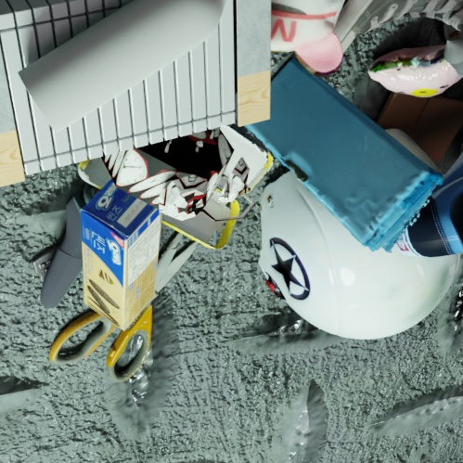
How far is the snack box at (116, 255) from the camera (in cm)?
84.5
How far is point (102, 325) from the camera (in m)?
0.96
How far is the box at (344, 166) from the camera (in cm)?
82.1
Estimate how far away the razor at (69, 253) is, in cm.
87.4
